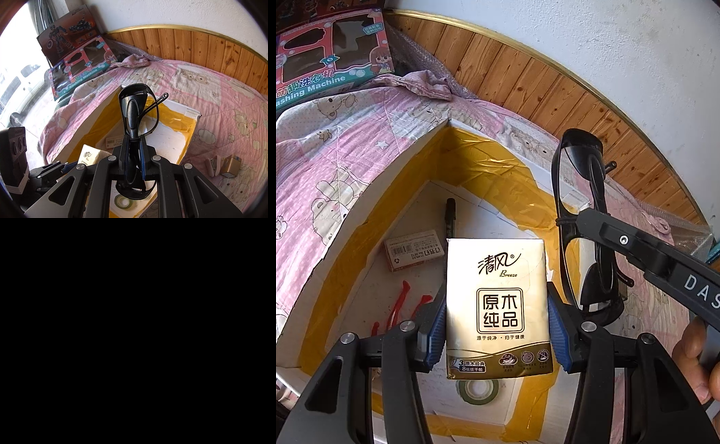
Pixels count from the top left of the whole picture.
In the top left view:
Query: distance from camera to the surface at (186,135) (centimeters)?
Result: 25.7 centimeters
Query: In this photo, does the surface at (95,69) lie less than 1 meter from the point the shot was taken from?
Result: yep
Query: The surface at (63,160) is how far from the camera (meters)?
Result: 0.209 meters
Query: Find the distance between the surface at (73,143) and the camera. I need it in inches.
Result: 8.9 inches
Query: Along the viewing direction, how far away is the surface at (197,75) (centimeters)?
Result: 42.2 centimeters
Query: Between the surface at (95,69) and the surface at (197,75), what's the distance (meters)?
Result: 0.572 meters
